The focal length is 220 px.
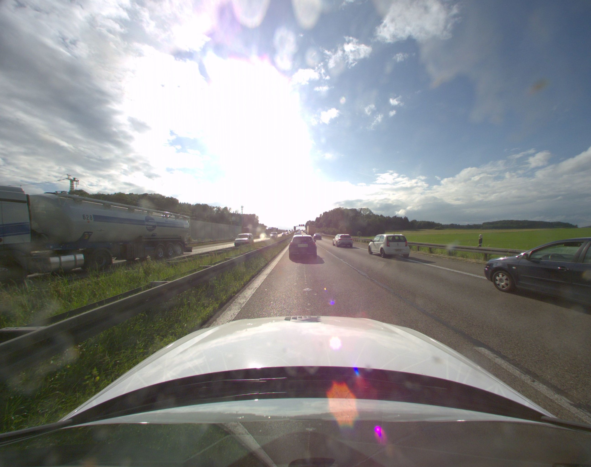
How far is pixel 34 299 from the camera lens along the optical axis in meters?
3.44

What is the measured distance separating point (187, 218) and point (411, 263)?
20538 mm

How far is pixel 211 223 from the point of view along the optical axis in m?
62.9

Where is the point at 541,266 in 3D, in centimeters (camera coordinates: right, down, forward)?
(524, 73, 480)

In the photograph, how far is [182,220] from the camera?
67.5 feet

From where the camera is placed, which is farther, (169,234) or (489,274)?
(169,234)

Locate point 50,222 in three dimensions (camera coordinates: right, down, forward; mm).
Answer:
(-10633, -423, 9457)

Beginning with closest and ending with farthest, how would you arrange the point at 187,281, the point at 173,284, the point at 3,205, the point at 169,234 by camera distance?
the point at 173,284 < the point at 187,281 < the point at 3,205 < the point at 169,234

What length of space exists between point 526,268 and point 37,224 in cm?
1658

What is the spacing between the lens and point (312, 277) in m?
7.64

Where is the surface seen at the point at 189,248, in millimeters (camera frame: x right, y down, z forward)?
(-10624, 1566, 21315)

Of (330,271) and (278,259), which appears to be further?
(278,259)

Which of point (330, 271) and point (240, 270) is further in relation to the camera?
point (330, 271)

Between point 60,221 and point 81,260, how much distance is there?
2097mm

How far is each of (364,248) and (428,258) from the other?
9.35 m

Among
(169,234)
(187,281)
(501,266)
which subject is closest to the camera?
(187,281)

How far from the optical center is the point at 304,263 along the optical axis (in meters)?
11.4

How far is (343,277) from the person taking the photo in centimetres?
760

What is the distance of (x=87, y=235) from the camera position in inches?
461

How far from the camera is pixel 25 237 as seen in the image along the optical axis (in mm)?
8565

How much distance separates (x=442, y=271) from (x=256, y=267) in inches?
292

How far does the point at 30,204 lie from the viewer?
8.77 m

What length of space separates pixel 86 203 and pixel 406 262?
1695cm
